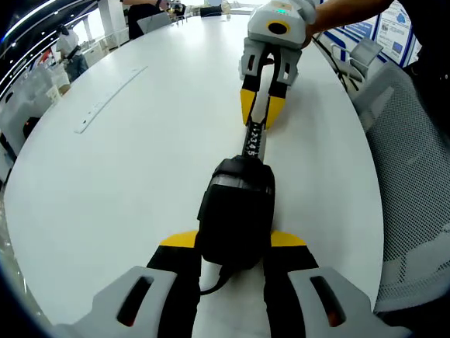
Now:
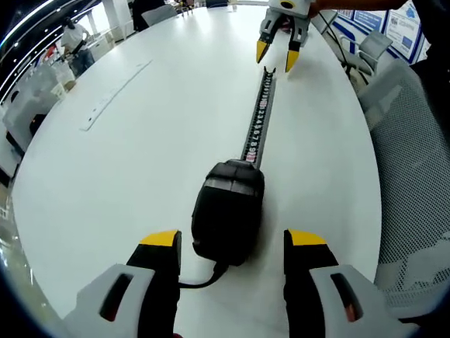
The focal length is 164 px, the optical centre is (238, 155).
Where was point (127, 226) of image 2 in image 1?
[124, 232]
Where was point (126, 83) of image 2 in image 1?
[121, 88]
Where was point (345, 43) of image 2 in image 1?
[336, 51]
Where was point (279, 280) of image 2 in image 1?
hidden
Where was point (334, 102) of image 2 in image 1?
[329, 107]
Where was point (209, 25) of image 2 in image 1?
[203, 33]
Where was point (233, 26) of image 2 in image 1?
[226, 35]
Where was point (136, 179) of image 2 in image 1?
[133, 184]
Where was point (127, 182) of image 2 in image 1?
[123, 187]
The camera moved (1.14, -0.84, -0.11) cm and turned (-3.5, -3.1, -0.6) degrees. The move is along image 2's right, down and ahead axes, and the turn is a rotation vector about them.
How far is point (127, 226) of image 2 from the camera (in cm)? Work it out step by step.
Same point in image 1: (124, 232)
Lens distortion: too large to triangulate
Depth ≈ 16.3 cm
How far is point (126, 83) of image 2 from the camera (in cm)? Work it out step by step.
Same point in image 1: (121, 88)
Lens distortion: too large to triangulate
Depth ≈ 34.4 cm
